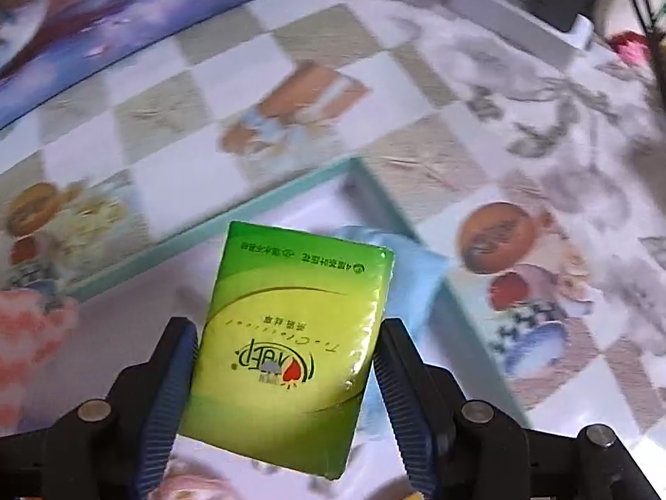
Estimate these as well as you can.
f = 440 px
the light blue cloth @ (408,281) vs the green tissue pack @ (291,348) nearer:
The green tissue pack.
the green tissue pack @ (291,348) grip opening:
4.5 centimetres.
